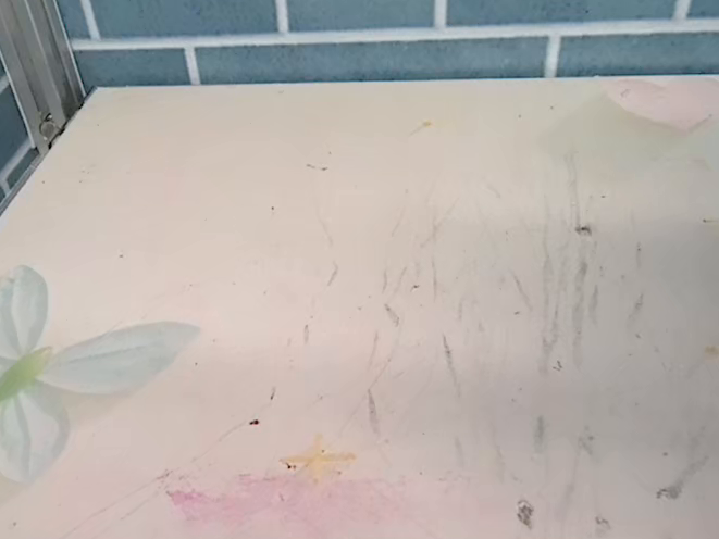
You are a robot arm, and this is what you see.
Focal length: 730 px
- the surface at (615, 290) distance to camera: 287 millimeters.
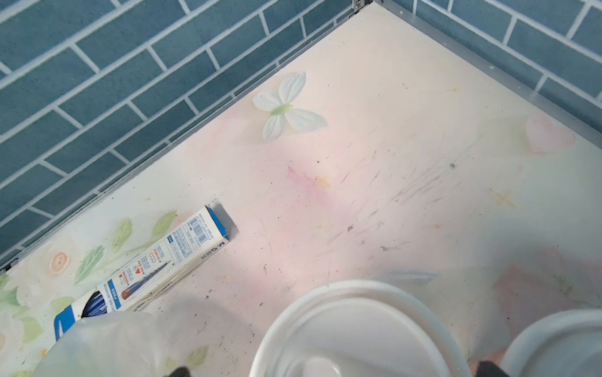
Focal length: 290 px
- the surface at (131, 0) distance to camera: 355 millimeters.
